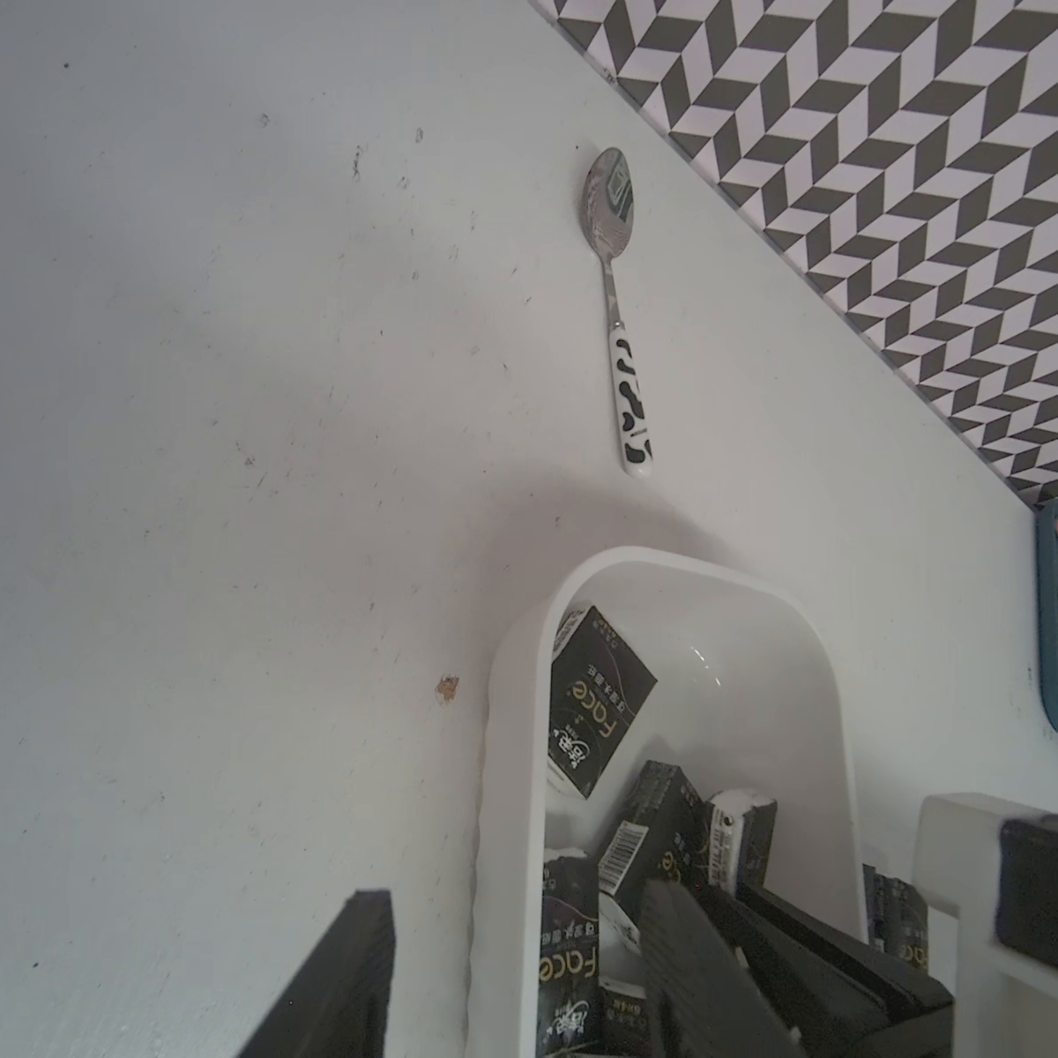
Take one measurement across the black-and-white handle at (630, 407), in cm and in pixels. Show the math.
Actual size ≈ 8.9 cm
Opposite edges: (622, 326), (638, 477)
Apparent size = √((638 - 622)² + (477 - 326)²) = 152 px
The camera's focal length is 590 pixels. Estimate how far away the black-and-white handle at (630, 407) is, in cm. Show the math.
Depth = focal length × actual size / apparent size = 590 × 8.9 / 152 = 34.5 cm
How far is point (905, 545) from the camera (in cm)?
46.4
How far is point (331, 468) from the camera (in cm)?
25.5
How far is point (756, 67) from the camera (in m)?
0.387
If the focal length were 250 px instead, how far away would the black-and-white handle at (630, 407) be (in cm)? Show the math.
Depth = focal length × actual size / apparent size = 250 × 8.9 / 152 = 14.6 cm
